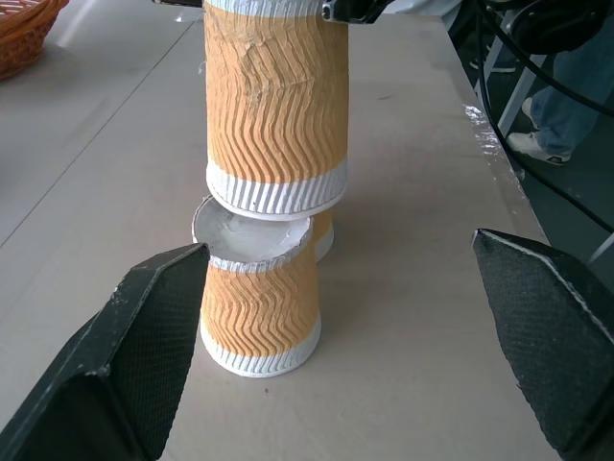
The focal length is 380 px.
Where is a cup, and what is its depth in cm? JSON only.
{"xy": [278, 79], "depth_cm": 13.2}
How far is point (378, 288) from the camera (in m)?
0.242
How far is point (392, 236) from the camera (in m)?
0.272
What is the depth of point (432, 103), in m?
0.410
